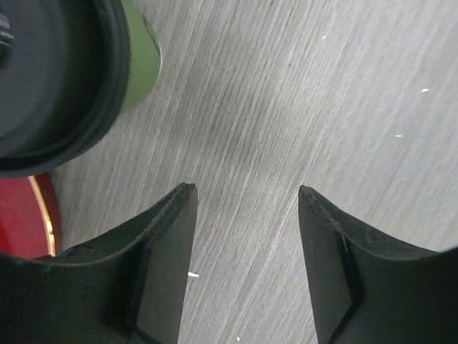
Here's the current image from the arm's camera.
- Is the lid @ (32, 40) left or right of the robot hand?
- left
